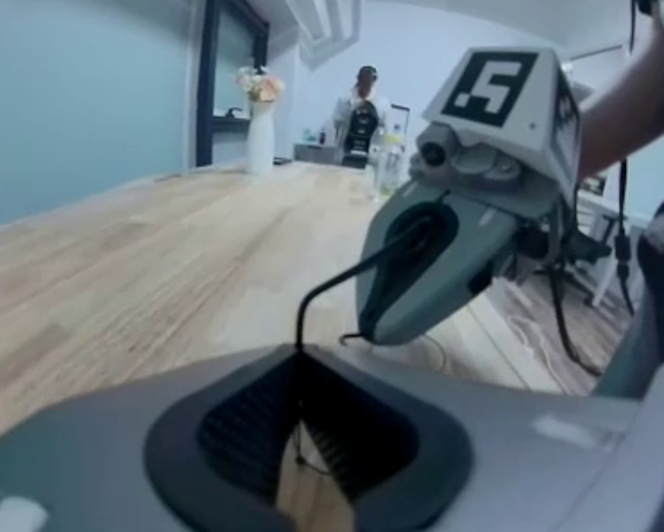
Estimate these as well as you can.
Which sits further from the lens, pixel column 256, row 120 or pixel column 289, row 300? pixel column 256, row 120
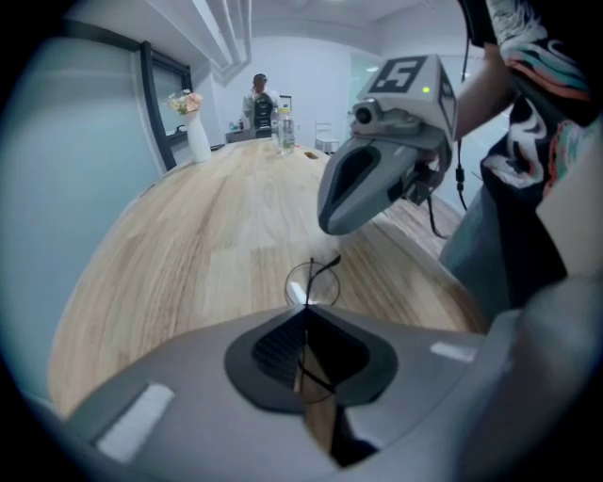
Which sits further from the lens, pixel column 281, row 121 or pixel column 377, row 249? pixel column 281, row 121
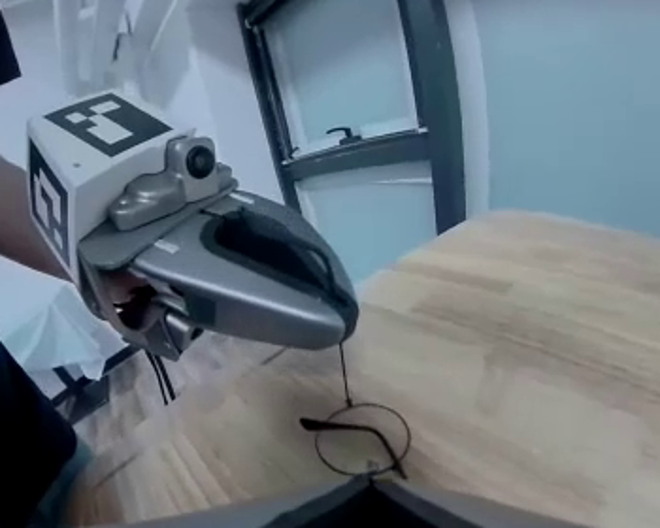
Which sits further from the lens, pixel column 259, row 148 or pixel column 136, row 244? pixel column 259, row 148
